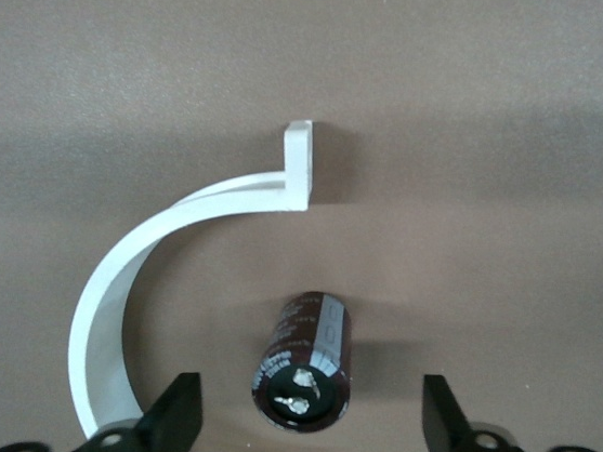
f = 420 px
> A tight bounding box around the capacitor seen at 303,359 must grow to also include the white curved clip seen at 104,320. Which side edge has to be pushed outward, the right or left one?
left
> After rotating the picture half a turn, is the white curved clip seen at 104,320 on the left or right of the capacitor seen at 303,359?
right
